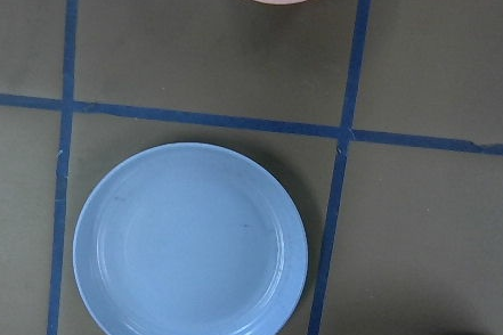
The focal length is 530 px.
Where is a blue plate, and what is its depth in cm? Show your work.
Location: (189, 253)
Opposite edges: (74, 255), (306, 255)
Size in pixels = 306 - 74 = 232 px
Real size ≈ 20.1 cm
Distance from the camera = focal length * real size / size in pixels = 530 * 20.1 / 232 = 45.9 cm
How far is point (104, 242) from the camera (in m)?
0.475
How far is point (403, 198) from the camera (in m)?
0.460
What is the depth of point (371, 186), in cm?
46.0
